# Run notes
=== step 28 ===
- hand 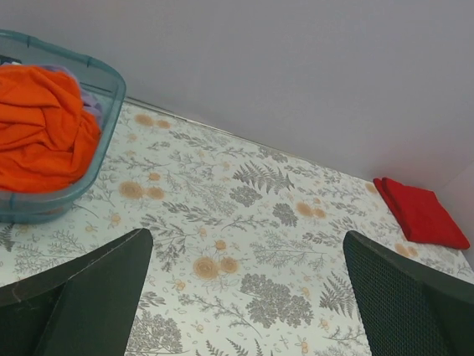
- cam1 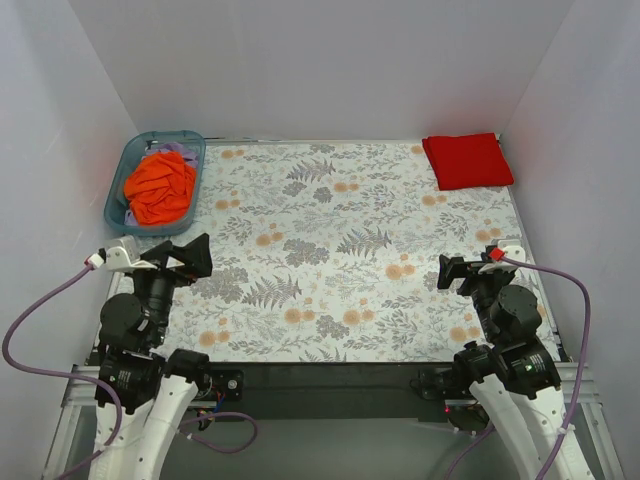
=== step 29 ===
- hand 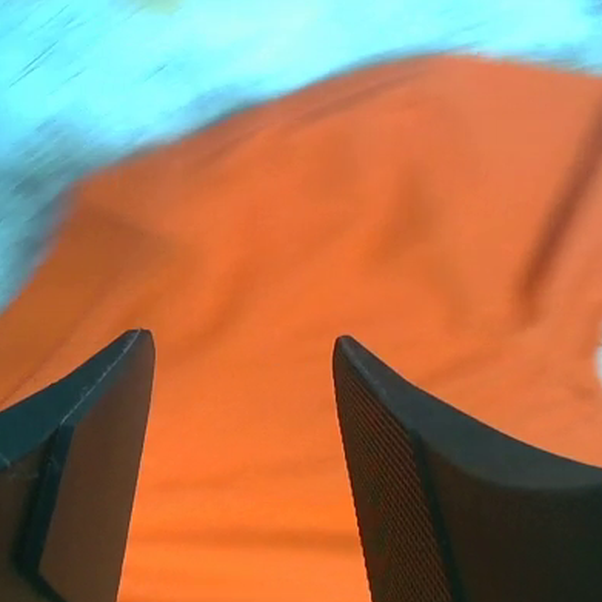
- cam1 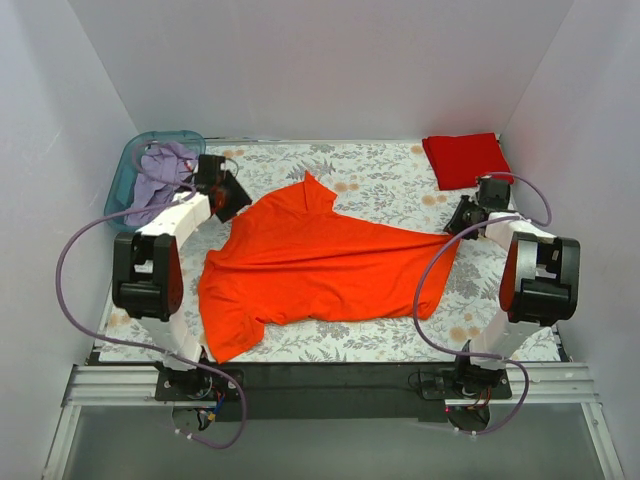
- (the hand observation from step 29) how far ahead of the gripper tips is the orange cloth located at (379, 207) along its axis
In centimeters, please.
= 9.5
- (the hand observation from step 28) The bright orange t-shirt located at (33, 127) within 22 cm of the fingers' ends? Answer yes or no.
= no
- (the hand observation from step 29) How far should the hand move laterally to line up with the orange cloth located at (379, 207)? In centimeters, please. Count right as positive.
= 5.6
